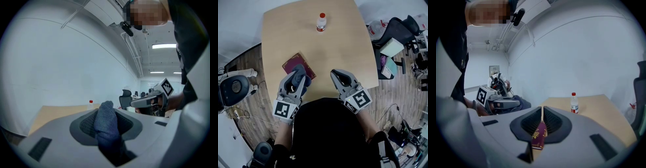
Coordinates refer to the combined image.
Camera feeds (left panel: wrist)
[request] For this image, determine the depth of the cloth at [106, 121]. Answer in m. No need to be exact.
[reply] Around 0.07 meters.
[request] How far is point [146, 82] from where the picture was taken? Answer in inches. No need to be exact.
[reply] Estimated at 151 inches.
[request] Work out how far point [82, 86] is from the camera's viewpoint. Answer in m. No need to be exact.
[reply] About 0.86 meters.
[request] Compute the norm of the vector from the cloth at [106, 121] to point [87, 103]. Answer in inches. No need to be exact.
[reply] Best guess: 39 inches.
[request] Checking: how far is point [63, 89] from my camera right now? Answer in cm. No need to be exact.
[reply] The depth is 65 centimeters.
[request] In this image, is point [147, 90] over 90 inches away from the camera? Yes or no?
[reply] Yes.
